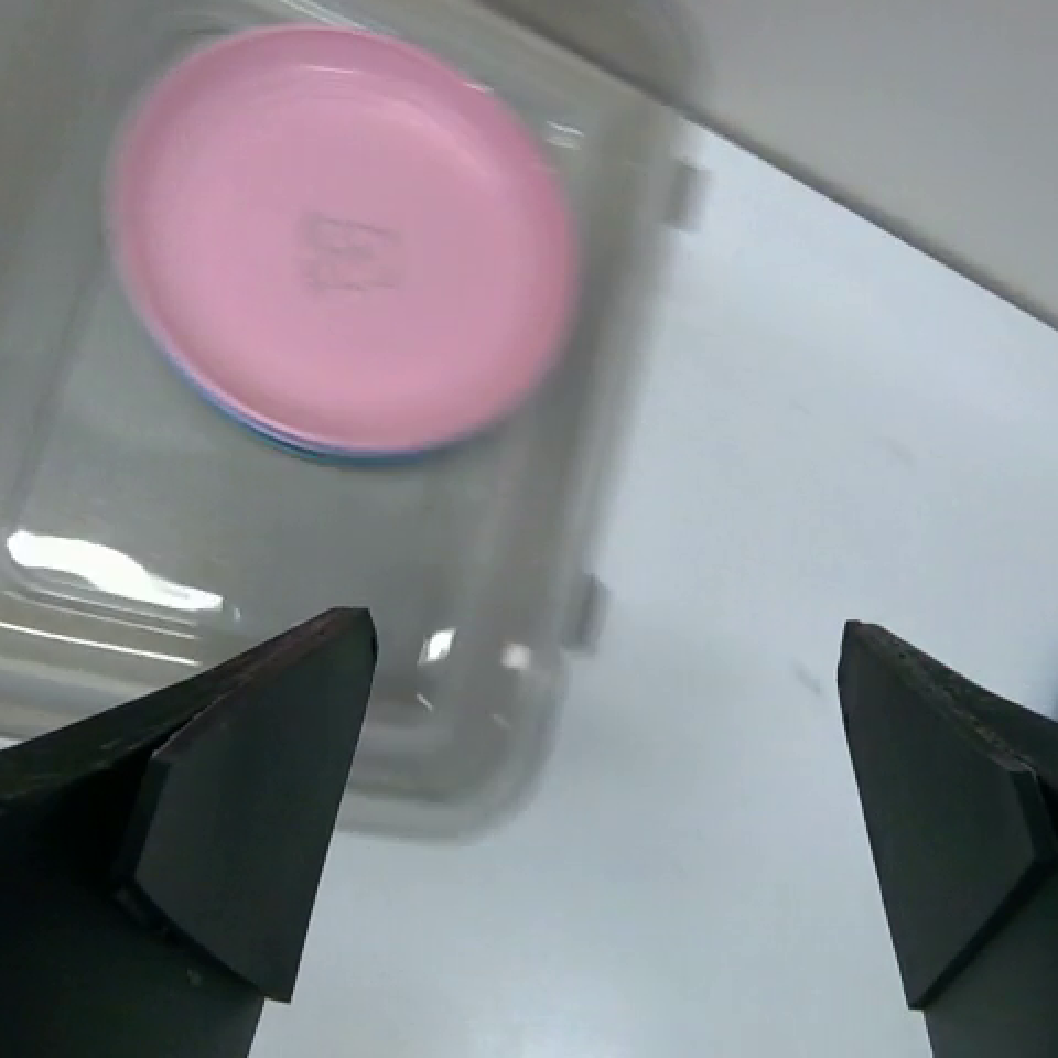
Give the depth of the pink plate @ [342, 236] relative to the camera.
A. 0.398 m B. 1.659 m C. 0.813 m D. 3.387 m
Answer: A
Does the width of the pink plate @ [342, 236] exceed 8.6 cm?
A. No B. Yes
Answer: B
